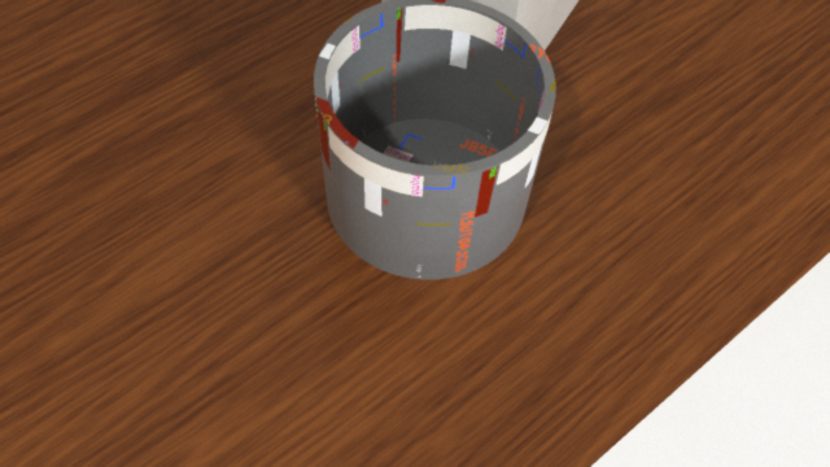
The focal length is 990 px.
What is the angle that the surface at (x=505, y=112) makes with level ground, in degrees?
88

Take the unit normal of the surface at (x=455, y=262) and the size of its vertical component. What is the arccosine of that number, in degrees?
88

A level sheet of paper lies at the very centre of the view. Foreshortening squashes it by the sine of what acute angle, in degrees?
56

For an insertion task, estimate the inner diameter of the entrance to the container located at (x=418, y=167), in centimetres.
5.3

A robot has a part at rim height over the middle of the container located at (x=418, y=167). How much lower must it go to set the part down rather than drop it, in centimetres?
4.4

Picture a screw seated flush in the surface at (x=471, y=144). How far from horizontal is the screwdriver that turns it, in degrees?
90

